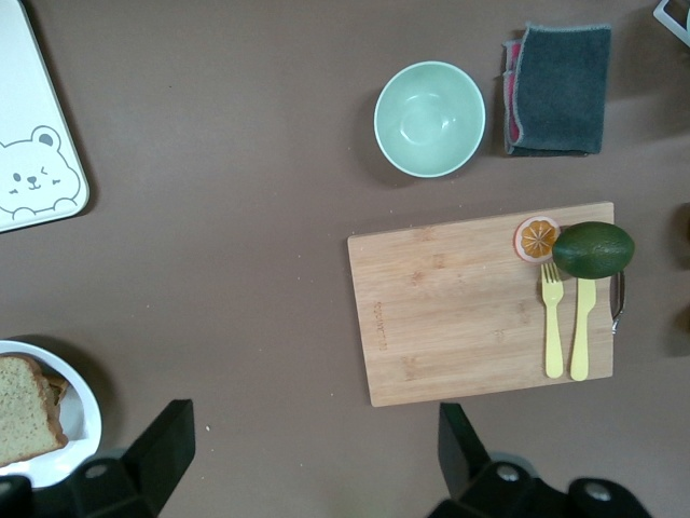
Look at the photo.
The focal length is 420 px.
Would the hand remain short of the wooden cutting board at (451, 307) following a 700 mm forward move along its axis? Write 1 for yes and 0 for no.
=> 0
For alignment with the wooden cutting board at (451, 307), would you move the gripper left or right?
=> Right.
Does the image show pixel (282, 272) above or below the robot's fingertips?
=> Above.
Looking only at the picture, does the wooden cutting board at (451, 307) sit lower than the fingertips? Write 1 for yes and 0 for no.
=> 0.
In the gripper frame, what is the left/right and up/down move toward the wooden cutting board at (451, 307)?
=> Right by 148 mm / down by 43 mm.
